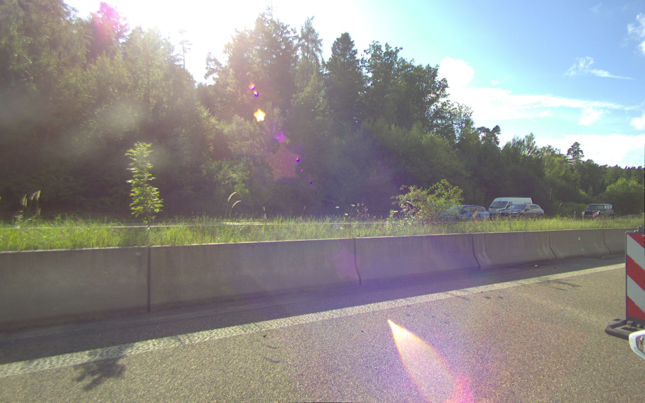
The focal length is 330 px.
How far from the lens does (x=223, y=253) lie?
5.15 metres

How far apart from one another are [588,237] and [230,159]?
31323mm

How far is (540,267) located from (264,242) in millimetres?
6711

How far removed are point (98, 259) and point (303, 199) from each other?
26.1 meters

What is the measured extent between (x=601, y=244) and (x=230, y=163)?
3065 cm

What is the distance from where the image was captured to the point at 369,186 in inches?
1251

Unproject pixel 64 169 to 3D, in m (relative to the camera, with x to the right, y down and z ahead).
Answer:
(-16.73, -2.11, 21.26)

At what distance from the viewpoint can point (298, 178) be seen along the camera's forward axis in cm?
3190

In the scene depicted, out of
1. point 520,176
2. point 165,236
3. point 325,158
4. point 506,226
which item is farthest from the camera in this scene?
point 520,176

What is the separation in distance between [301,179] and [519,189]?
3424 cm

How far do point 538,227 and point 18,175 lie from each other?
27.8m

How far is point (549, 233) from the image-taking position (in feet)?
32.8

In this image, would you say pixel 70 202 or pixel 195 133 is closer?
pixel 70 202

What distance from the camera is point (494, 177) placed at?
4321cm

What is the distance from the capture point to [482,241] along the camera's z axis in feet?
27.3

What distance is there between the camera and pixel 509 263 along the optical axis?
28.1ft

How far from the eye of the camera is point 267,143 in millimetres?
29572

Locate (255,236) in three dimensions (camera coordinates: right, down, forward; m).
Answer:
(-1.21, 0.56, 5.80)

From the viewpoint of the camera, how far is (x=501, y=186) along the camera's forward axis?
4557cm

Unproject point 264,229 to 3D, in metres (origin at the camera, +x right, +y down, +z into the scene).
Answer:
(-1.25, 0.50, 6.78)

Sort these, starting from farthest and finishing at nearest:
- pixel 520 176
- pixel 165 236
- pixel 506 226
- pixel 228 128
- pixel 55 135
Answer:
pixel 520 176 > pixel 228 128 > pixel 55 135 > pixel 506 226 > pixel 165 236

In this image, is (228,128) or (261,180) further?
(228,128)
